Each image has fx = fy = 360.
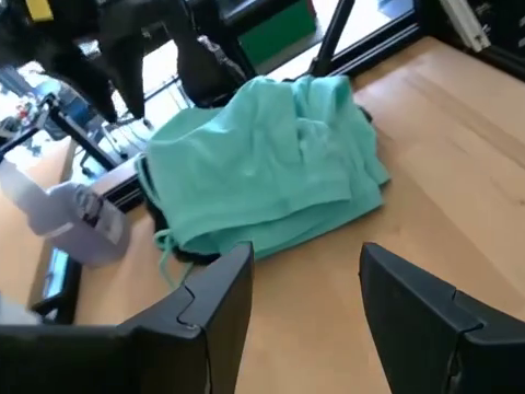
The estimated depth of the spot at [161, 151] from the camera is 0.44 m.
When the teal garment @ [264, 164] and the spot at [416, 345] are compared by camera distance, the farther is the teal garment @ [264, 164].
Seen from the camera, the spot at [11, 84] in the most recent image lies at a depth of 2.67 m.
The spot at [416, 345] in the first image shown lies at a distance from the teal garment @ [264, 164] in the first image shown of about 0.37 m.
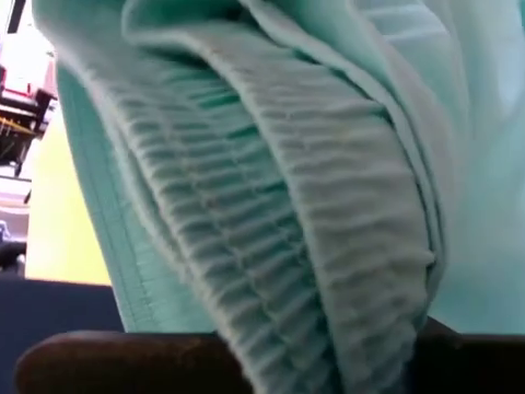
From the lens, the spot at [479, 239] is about 0.11 m away.
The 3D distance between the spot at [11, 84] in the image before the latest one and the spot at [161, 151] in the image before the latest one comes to 2.95 m.
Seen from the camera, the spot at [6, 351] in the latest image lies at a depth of 0.15 m.
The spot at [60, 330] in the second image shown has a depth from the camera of 0.17 m.
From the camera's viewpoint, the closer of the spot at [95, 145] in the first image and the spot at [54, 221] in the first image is the spot at [54, 221] in the first image.
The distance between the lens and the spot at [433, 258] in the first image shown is 0.36 m.
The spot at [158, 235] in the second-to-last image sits 0.41 m from the camera.
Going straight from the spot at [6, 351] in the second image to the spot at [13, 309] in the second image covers 0.02 m.
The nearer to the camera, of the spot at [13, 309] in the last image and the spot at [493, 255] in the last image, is the spot at [493, 255] in the last image.
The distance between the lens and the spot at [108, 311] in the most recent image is 0.19 m.
